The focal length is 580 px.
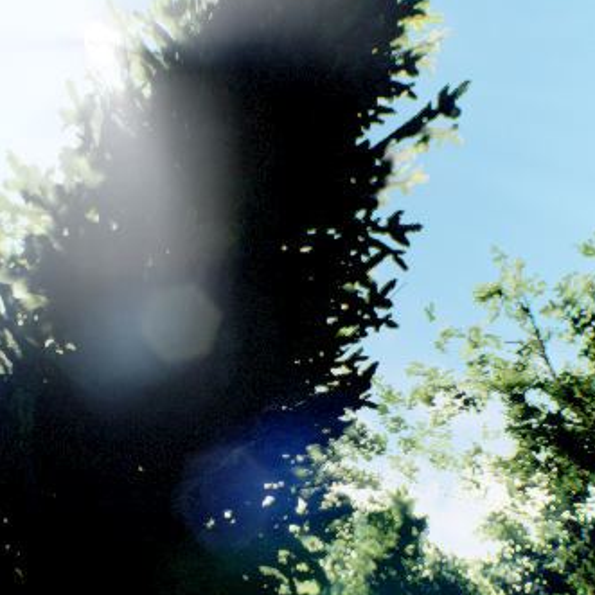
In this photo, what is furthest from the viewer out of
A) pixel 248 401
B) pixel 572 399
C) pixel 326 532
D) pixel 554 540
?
pixel 554 540

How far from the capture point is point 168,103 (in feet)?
24.0

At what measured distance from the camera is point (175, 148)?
264 inches

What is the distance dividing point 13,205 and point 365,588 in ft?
200

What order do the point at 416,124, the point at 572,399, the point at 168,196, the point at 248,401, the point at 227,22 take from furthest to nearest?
the point at 572,399 → the point at 416,124 → the point at 227,22 → the point at 248,401 → the point at 168,196

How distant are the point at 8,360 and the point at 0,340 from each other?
0.64m

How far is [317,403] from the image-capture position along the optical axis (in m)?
6.32

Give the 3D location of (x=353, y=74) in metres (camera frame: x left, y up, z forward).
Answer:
(-0.52, 2.35, 6.95)

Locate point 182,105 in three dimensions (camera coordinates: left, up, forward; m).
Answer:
(1.47, 2.32, 7.47)

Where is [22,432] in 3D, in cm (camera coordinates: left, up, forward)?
(162, -78, 310)

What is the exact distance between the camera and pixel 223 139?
6642 mm

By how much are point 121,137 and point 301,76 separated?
221 centimetres

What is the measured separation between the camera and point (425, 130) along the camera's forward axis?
28.8ft

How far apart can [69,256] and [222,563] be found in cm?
275

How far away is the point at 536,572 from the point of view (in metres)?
76.9

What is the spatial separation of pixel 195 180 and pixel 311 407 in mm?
3063

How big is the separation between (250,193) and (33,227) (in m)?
2.90

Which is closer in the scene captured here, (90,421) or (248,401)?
(90,421)

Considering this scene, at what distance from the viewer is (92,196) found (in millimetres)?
4860

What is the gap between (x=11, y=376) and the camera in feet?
17.7

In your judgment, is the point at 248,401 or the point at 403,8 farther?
the point at 403,8

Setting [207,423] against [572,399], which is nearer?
[207,423]

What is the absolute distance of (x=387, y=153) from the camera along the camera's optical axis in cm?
879
